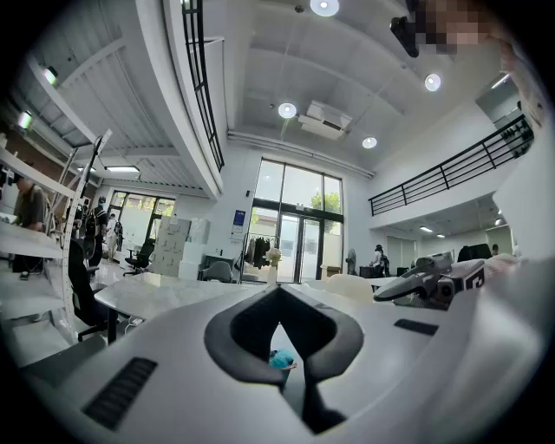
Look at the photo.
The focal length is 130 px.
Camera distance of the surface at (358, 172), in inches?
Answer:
~195.1 in
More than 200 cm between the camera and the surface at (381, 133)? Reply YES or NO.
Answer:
YES
